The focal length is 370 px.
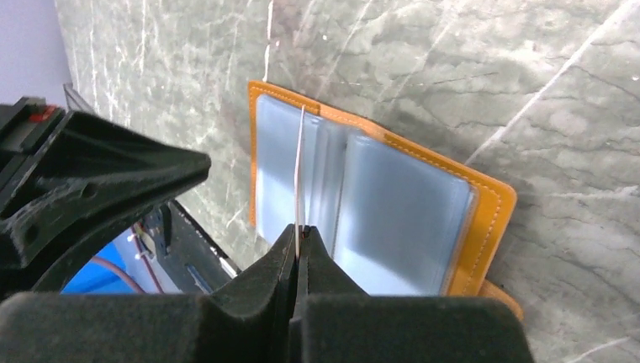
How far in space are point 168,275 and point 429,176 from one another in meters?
0.42

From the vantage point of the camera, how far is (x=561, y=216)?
12.2 cm

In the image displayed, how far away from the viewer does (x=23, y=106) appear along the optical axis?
0.603 feet

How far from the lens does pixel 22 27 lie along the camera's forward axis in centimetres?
53.7

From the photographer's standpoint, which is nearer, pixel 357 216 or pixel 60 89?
pixel 357 216

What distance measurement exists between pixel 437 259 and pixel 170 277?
398mm

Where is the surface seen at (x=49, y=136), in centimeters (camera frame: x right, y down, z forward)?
(-13.6, -2.3, 18.0)

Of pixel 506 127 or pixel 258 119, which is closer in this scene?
pixel 506 127

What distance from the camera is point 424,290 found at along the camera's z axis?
0.541 ft

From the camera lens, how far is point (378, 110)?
0.541 ft

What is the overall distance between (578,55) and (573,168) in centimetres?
3.5

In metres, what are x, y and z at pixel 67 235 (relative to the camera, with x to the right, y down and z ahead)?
(-0.120, 0.026, 0.171)

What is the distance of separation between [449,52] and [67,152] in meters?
0.19

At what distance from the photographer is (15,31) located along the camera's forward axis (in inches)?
21.01

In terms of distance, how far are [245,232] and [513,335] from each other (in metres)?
0.27

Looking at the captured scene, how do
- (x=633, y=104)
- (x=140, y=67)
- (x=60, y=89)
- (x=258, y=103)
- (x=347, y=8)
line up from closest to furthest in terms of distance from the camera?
(x=633, y=104)
(x=347, y=8)
(x=258, y=103)
(x=140, y=67)
(x=60, y=89)

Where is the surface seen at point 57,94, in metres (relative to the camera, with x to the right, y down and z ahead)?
(-0.449, -0.148, 0.615)

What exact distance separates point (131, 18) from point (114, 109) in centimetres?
15.4

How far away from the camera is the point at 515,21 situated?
0.12 metres

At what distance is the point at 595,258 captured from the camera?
0.387ft

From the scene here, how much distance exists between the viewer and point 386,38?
0.15 meters

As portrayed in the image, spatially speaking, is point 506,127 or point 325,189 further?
point 325,189

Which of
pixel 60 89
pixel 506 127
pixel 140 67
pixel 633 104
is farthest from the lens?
pixel 60 89
